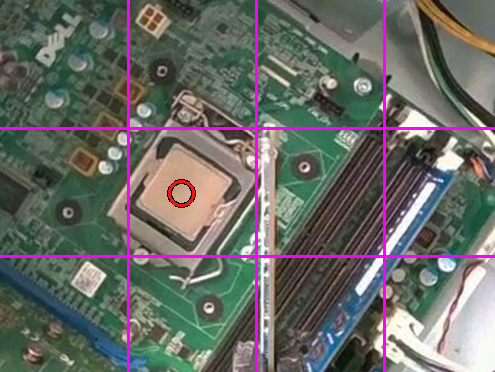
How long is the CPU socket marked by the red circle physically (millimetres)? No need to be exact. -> roughly 67 millimeters
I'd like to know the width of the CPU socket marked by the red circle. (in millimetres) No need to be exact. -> roughly 47 millimeters
